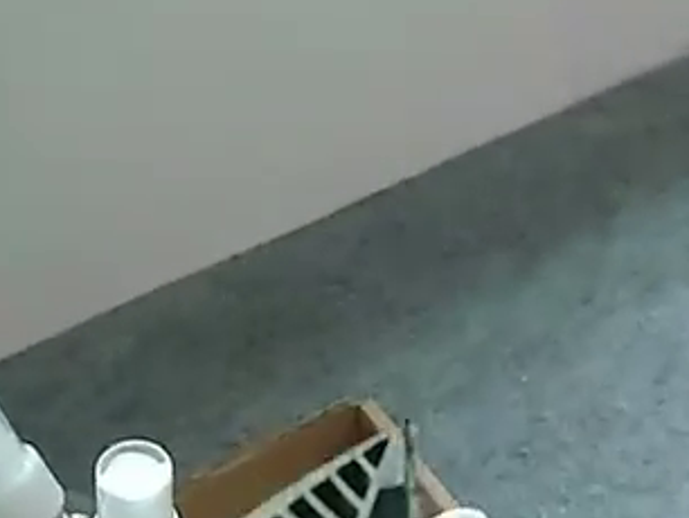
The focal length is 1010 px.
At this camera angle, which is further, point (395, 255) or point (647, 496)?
point (395, 255)

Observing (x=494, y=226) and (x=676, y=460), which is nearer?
(x=676, y=460)

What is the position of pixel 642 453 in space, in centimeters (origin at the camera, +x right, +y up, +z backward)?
(12.1, -7.9, -40.3)

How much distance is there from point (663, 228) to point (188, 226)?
0.797ft

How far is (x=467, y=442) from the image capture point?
16.60 inches

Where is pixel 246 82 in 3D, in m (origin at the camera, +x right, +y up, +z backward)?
(-0.047, 0.085, -0.504)

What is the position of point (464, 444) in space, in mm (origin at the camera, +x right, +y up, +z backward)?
(50, -78, -422)

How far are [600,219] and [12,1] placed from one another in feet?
0.968

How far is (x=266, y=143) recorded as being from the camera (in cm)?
52.6

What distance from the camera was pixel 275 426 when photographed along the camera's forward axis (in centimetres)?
44.6

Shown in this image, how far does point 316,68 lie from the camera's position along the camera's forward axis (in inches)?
20.48

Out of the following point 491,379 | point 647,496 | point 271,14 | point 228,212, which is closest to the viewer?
point 647,496

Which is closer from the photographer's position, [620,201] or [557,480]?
[557,480]

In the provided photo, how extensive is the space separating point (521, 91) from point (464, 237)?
116mm

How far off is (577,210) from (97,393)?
259mm

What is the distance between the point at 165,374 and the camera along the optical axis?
48.2cm

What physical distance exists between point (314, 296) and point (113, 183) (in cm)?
10.8

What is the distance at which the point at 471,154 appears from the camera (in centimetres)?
59.1

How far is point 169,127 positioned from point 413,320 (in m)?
0.147

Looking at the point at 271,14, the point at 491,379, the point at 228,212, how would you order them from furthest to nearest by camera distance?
the point at 228,212, the point at 271,14, the point at 491,379

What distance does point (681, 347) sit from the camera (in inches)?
17.54

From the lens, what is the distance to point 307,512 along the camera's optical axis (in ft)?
0.380

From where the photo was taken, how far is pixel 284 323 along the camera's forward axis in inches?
19.60
